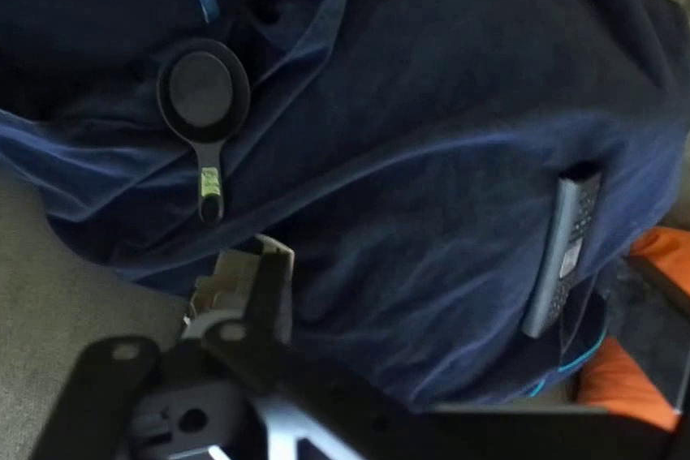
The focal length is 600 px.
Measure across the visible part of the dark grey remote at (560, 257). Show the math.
Physical size ≈ 18.7 cm
Edges: (541, 334), (584, 163)
Size in pixels = √((584 - 541)² + (334 - 163)²) = 176 px
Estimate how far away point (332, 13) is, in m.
0.54
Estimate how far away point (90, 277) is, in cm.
59.4
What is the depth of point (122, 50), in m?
0.54
